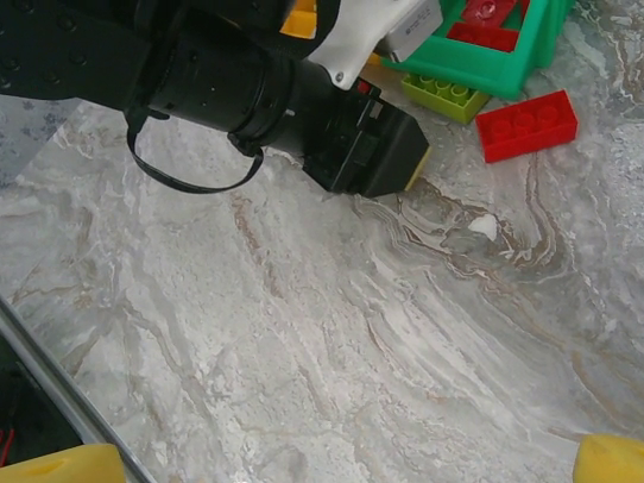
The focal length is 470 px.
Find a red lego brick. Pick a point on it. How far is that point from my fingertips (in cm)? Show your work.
Where the fingertips would meet: pixel (349, 461), depth ≈ 9.3 cm
Red lego brick: pixel (538, 124), depth ≈ 32.8 cm
Ahead = object depth - fingertip depth = 32.8 - 9.3 = 23.5 cm
Right of the fingertips ≈ 13.8 cm
Down from the fingertips ≈ -15.1 cm
Straight-line distance = √(ahead² + right² + down²) = √(23.5² + 13.8² + (-15.1)²) = 31.2 cm
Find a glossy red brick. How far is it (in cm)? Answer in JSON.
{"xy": [486, 18], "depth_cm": 37.1}
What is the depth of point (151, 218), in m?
0.452
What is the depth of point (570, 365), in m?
0.280
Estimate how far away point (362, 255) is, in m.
0.358
